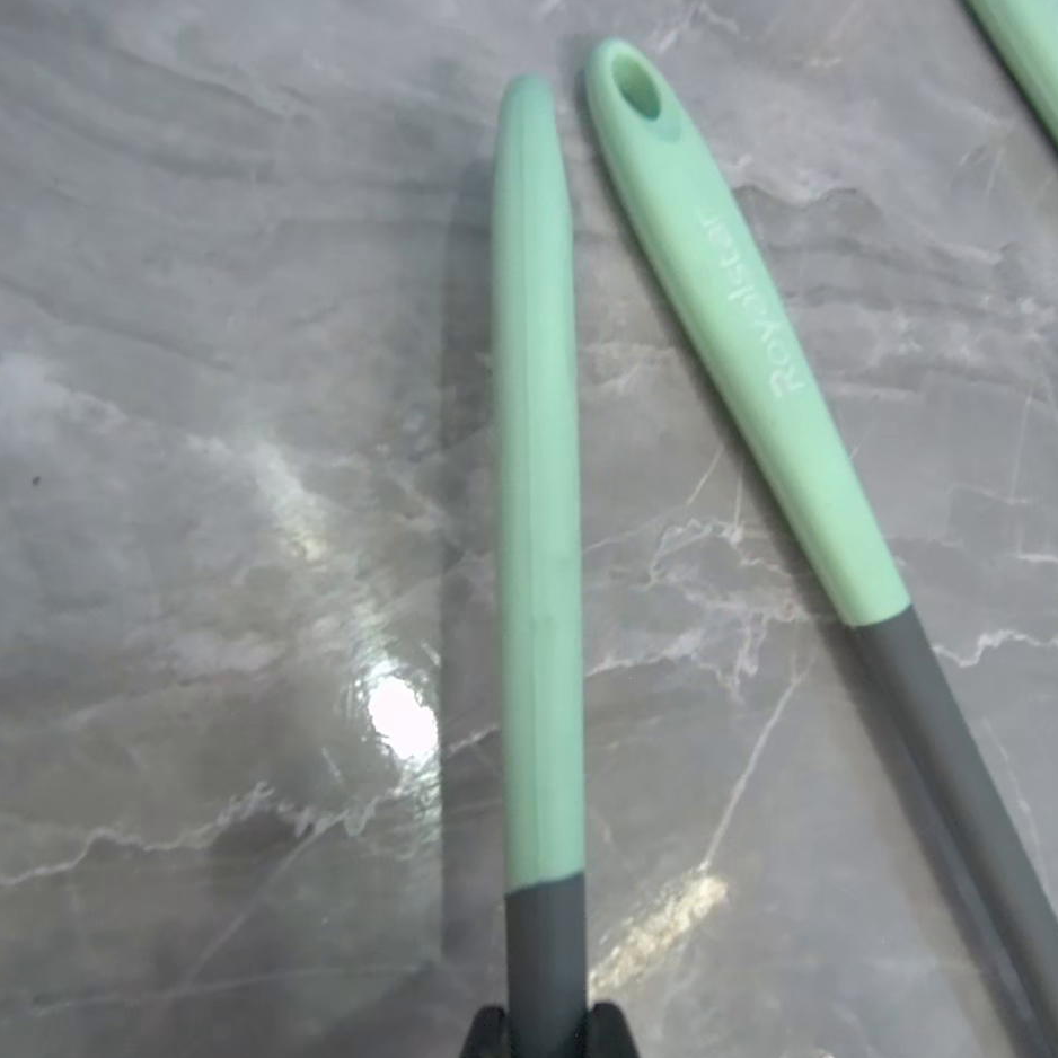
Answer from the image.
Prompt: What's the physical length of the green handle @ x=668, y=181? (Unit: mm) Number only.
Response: 110

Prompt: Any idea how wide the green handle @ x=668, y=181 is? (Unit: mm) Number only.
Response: 17

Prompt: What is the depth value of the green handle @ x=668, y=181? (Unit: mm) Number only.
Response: 136

